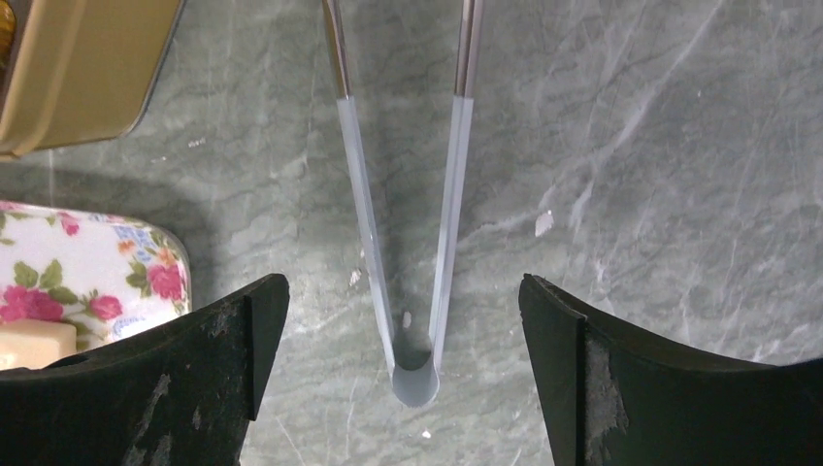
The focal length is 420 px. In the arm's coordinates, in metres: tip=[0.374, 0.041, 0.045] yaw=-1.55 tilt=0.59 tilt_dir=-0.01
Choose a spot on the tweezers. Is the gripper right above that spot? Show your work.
Tweezers: pixel (415, 383)
Where the gripper would land: (404, 249)
Gap right in the image ≈ 0.005 m
Gap up in the image ≈ -0.067 m
Image right, in the arm's axes = (cos(yaw), sin(yaw)) = (cos(-1.55), sin(-1.55)) = (0.021, -1.000)
Image up, in the arm's axes = (-sin(yaw), cos(yaw)) = (1.000, 0.021)
Move = gap right × image right + gap up × image up = 0.005 × (0.021, -1.000) + (-0.067) × (1.000, 0.021) = (-0.067, -0.006) m
Target = tip + move = (0.374, 0.041) + (-0.067, -0.006) = (0.307, 0.035) m
Distance to move = √((-0.067)² + (-0.006)²) = 0.067 m
Lined up (within 0.02 m)? 0.067 ≥ 0.02, so no
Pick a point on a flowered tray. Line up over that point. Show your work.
Flowered tray: pixel (95, 276)
Where the gripper would land: (404, 249)
Gap right in the image ≈ -0.132 m
Gap up in the image ≈ -0.007 m
Image right, in the arm's axes = (cos(yaw), sin(yaw)) = (cos(-1.55), sin(-1.55)) = (0.021, -1.000)
Image up, in the arm's axes = (-sin(yaw), cos(yaw)) = (1.000, 0.021)
Move = gap right × image right + gap up × image up = -0.132 × (0.021, -1.000) + (-0.007) × (1.000, 0.021) = (-0.010, 0.132) m
Target = tip + move = (0.374, 0.041) + (-0.010, 0.132) = (0.364, 0.173) m
Distance to move = √((-0.010)² + 0.132²) = 0.132 m
Lined up before the move (within 0.02 m)? 0.132 ≥ 0.02, so no
